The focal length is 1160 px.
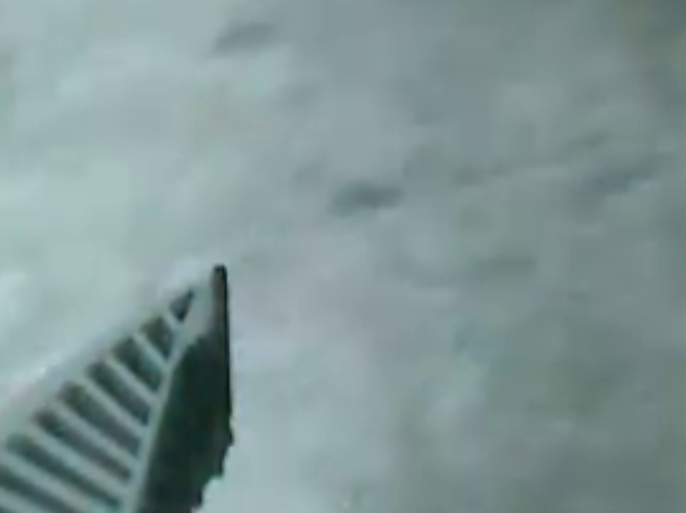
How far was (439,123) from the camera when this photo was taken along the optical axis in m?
0.212

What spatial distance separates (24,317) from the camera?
23.0 cm

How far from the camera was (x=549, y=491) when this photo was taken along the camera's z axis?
24.4cm

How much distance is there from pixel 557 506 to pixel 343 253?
7.0 cm

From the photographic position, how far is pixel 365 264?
22.3 centimetres

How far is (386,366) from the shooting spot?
0.757 feet

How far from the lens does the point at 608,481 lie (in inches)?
9.62

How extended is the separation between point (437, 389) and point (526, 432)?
0.81 inches

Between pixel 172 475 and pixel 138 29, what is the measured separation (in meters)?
0.116

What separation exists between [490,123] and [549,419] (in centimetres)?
6.3

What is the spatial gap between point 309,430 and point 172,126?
0.220 feet

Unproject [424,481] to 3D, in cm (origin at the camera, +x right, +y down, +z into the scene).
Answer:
(1.6, 4.4, 24.0)

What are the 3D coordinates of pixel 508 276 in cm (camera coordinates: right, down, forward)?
(3.2, 0.4, 22.6)

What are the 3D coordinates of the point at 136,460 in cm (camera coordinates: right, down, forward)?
(-1.7, 1.7, 10.0)

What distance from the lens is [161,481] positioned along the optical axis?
0.339 ft

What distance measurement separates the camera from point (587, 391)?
236mm

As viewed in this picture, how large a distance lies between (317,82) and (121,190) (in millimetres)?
43

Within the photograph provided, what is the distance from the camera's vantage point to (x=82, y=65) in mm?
207
